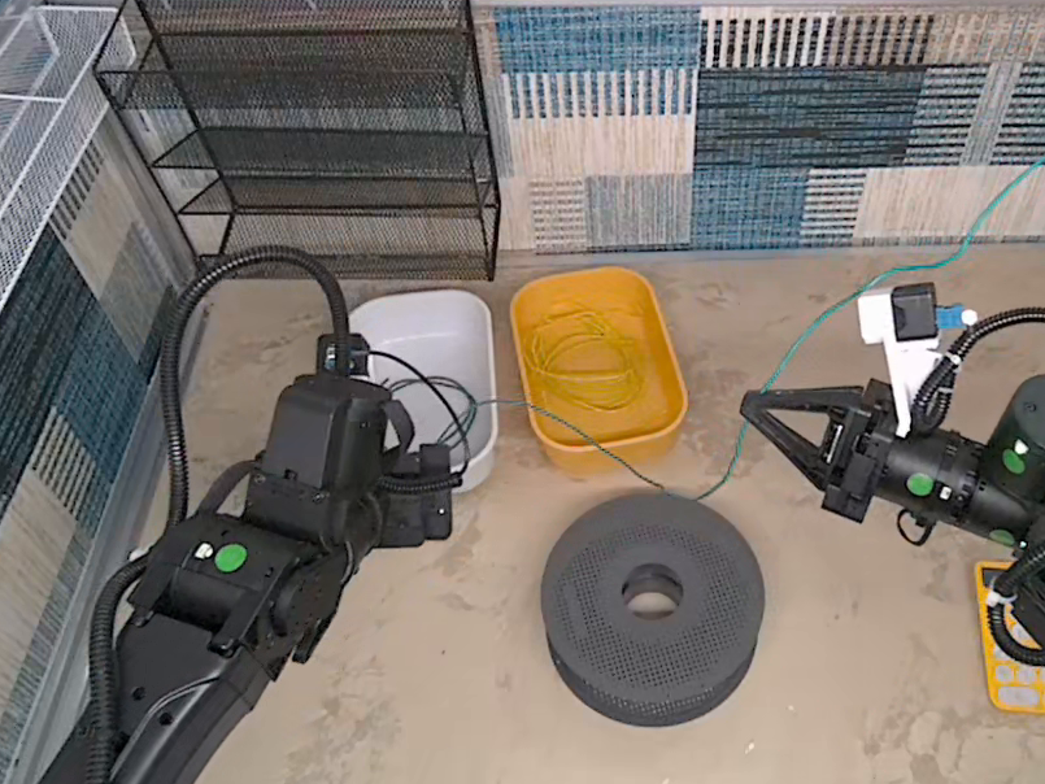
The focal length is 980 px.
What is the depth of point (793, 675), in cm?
89.9
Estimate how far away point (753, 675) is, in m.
0.898
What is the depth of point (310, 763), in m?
0.844
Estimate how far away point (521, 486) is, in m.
1.035
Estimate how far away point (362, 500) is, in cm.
61.9
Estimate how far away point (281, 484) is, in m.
0.544
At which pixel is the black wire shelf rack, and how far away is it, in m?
(309, 133), 1.130 m
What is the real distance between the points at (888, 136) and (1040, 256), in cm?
27.9
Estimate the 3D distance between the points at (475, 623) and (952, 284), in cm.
70.5
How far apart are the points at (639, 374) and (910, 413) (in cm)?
50.8
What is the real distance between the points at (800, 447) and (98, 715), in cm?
43.1
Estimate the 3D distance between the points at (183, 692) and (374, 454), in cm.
16.5
